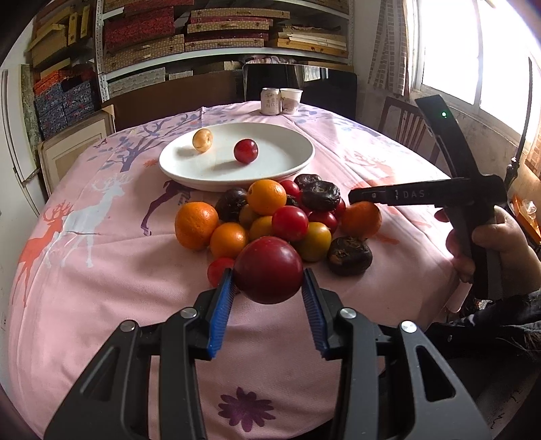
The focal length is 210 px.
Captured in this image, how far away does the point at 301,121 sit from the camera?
0.55 metres

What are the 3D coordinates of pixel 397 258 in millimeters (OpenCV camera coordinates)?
(133, 36, 182)

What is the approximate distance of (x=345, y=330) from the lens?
6.8cm

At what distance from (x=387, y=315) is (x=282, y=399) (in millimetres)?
102

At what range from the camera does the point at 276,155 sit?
0.35 m

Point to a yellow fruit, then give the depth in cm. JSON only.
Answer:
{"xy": [203, 139], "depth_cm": 35.2}

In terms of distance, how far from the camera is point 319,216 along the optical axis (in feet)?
0.67

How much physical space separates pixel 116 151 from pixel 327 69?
1503 millimetres

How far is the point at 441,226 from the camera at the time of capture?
0.710 feet

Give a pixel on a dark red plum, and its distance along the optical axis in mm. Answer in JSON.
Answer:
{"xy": [268, 269], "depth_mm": 104}

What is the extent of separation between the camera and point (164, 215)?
244 millimetres

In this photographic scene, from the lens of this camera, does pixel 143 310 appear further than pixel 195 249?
No

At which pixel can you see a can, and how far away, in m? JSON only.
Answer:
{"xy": [270, 101], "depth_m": 0.581}

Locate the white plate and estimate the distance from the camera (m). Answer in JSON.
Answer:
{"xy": [287, 159], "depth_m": 0.345}

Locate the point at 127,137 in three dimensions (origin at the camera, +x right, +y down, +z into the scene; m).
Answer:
(-0.448, -0.274, 0.514)

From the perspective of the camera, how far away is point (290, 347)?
0.409 feet

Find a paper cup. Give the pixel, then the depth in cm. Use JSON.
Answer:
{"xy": [290, 100], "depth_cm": 58.5}

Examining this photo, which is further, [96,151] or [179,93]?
[179,93]

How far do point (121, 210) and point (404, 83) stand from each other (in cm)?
164.7

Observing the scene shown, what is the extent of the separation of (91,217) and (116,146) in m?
0.36

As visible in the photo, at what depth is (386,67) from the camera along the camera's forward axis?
102.0 cm

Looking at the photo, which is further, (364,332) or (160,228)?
(160,228)
